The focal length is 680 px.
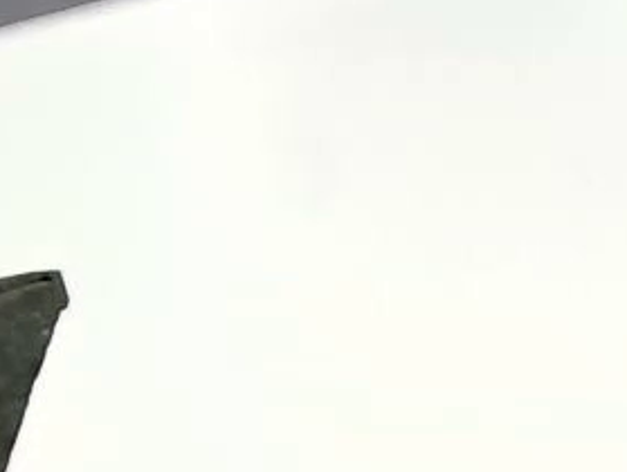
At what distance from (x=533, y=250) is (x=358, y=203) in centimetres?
7.5

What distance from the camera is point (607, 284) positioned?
0.214 meters

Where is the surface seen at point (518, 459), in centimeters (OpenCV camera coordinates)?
(5.7, 6.4, 18.3)

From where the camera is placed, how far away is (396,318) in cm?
22.9

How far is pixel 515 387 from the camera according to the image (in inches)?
7.83

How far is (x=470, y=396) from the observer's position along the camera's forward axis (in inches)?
7.90

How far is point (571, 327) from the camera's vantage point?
0.207 metres

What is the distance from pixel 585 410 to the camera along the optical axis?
18.7cm

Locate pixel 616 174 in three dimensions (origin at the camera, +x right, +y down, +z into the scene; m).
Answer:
(0.116, -0.024, 0.247)

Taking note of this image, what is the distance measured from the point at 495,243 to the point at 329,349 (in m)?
0.071

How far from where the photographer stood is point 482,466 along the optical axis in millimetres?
185

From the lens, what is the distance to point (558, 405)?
7.51 inches

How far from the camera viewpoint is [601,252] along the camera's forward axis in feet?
0.734

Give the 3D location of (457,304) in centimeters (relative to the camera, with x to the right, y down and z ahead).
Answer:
(4.9, 2.3, 22.6)
